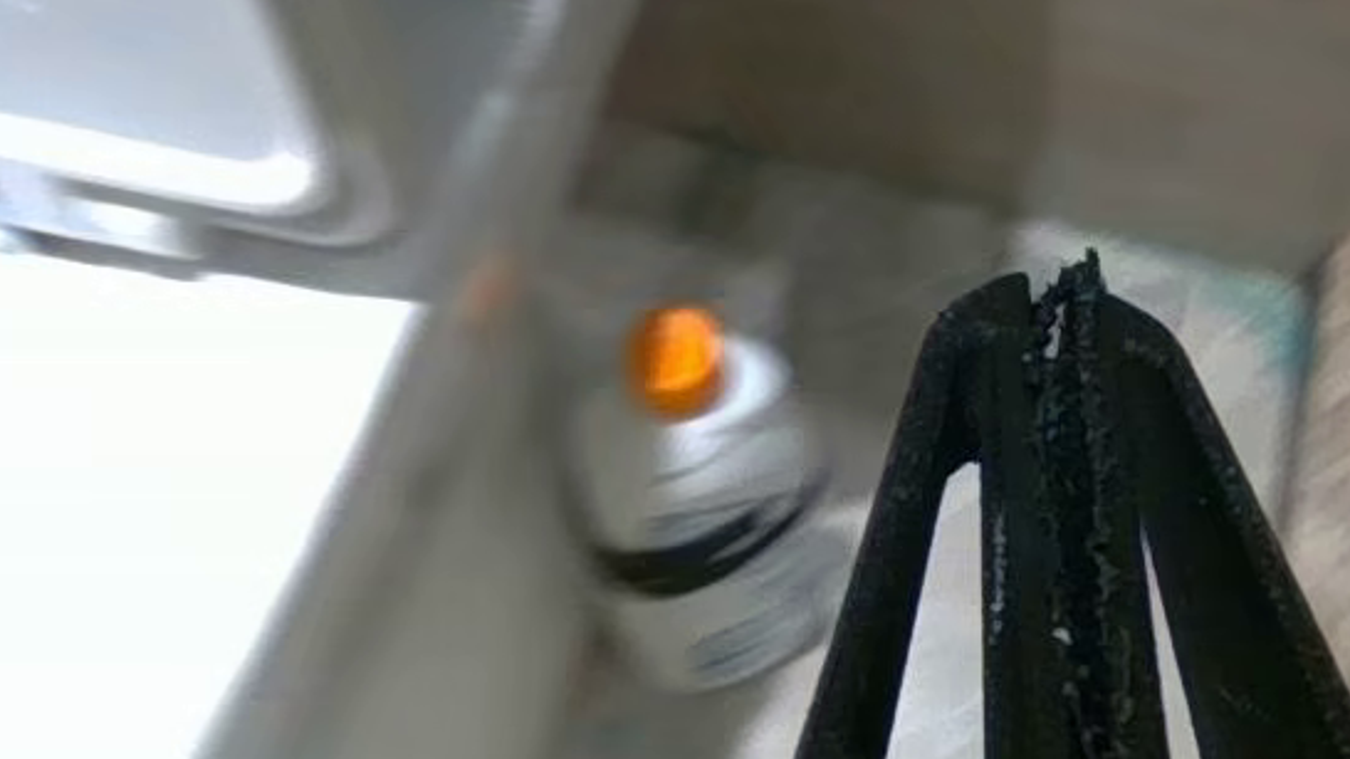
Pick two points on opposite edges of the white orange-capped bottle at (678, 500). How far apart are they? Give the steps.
Physical size ≈ 9.1 cm
Opposite edges: (582, 529), (820, 459)
Size in pixels = √((820 - 582)² + (529 - 459)²) = 248 px
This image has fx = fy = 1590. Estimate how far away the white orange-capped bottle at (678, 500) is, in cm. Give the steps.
Depth = focal length × physical size / size in pixels = 1590 × 9.1 / 248 = 58.3 cm
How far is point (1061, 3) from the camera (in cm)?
68.3
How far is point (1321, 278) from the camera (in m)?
0.798
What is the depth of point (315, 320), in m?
0.345
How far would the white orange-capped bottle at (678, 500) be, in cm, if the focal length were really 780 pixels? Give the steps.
Depth = focal length × physical size / size in pixels = 780 × 9.1 / 248 = 28.6 cm
